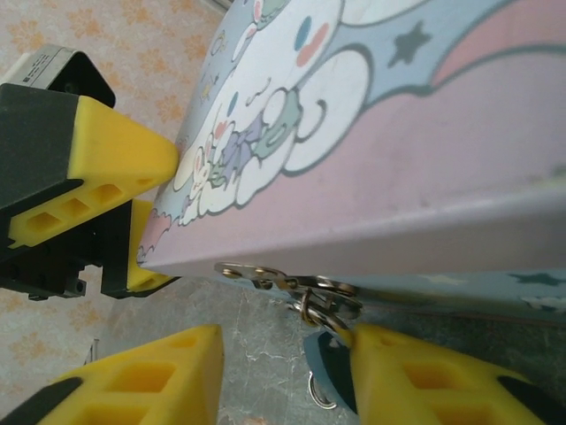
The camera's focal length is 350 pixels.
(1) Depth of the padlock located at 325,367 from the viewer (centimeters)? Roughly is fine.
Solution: 10 cm
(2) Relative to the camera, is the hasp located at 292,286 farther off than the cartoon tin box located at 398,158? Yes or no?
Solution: yes
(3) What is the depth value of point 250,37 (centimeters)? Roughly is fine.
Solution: 11 cm
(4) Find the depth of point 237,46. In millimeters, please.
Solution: 117 mm
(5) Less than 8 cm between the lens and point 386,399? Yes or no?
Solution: yes
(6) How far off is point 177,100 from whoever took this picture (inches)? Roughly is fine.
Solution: 28 in
